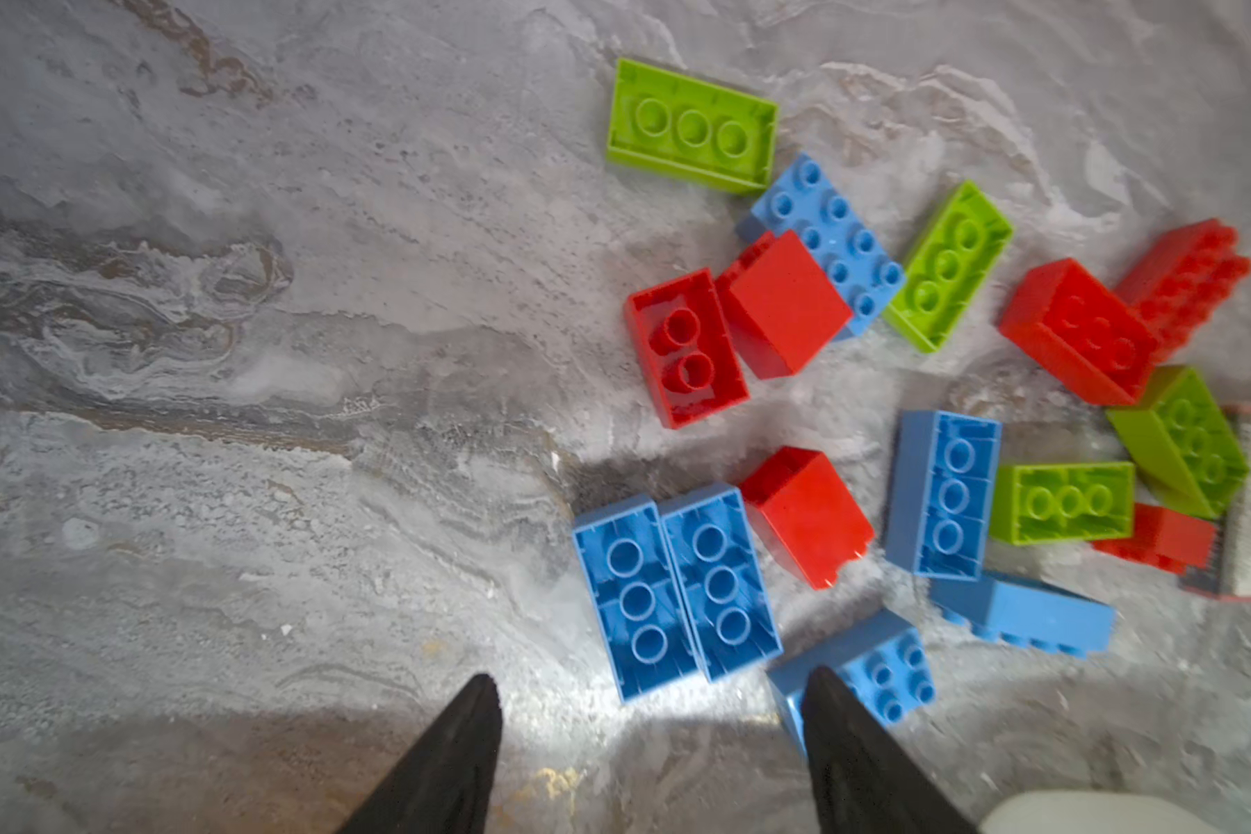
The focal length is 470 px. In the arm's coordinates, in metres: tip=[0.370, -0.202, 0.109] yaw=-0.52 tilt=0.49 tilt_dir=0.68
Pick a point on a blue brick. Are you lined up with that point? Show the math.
Blue brick: pixel (619, 534)
Spot straight below the gripper: (602, 573)
Offset right in the picture ≈ 0.006 m
Offset up in the picture ≈ 0.014 m
Picture right, in the arm's axes = (cos(yaw), sin(yaw)) = (cos(-0.52), sin(-0.52)) = (0.868, -0.497)
Picture up, in the arm's axes = (-sin(yaw), cos(yaw)) = (0.497, 0.868)
Move = offset right × picture right + offset up × picture up = 0.006 × (0.868, -0.497) + 0.014 × (0.497, 0.868) = (0.012, 0.009) m
Target = tip + move = (0.370, -0.202) + (0.012, 0.009) = (0.382, -0.193) m
Distance to move = √(0.012² + 0.009²) = 0.015 m
Lined up (within 0.02 m)? 0.015 < 0.02, so yes
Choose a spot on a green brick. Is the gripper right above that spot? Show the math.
Green brick: pixel (689, 128)
Spot straight below the gripper: (602, 573)
Offset right in the picture ≈ 0.034 m
Offset up in the picture ≈ 0.159 m
Picture right, in the arm's axes = (cos(yaw), sin(yaw)) = (cos(-0.52), sin(-0.52)) = (0.868, -0.497)
Picture up, in the arm's axes = (-sin(yaw), cos(yaw)) = (0.497, 0.868)
Move = offset right × picture right + offset up × picture up = 0.034 × (0.868, -0.497) + 0.159 × (0.497, 0.868) = (0.109, 0.121) m
Target = tip + move = (0.370, -0.202) + (0.109, 0.121) = (0.479, -0.081) m
Distance to move = √(0.109² + 0.121²) = 0.163 m
Lined up (within 0.02 m)? 0.163 ≥ 0.02, so no
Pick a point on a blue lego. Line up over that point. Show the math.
Blue lego: pixel (800, 203)
Spot straight below the gripper: (602, 573)
Offset right in the picture ≈ 0.076 m
Offset up in the picture ≈ 0.131 m
Picture right, in the arm's axes = (cos(yaw), sin(yaw)) = (cos(-0.52), sin(-0.52)) = (0.868, -0.497)
Picture up, in the arm's axes = (-sin(yaw), cos(yaw)) = (0.497, 0.868)
Move = offset right × picture right + offset up × picture up = 0.076 × (0.868, -0.497) + 0.131 × (0.497, 0.868) = (0.131, 0.076) m
Target = tip + move = (0.370, -0.202) + (0.131, 0.076) = (0.501, -0.126) m
Distance to move = √(0.131² + 0.076²) = 0.151 m
Lined up already (within 0.02 m)? 0.151 ≥ 0.02, so no
